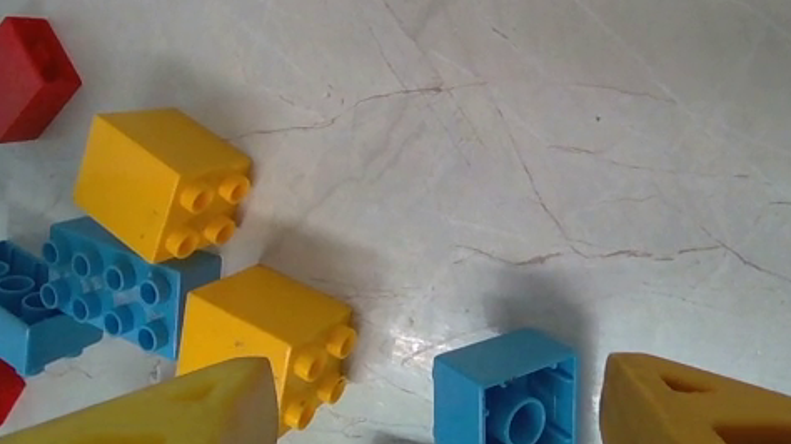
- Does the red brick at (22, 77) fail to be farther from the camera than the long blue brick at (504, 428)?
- No
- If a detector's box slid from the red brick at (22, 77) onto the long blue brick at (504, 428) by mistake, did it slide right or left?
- Right
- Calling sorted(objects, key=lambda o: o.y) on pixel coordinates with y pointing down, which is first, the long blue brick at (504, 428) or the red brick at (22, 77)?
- The red brick
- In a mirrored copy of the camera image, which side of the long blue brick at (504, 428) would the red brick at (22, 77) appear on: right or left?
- Right
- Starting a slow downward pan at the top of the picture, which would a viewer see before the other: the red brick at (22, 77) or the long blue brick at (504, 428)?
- The red brick
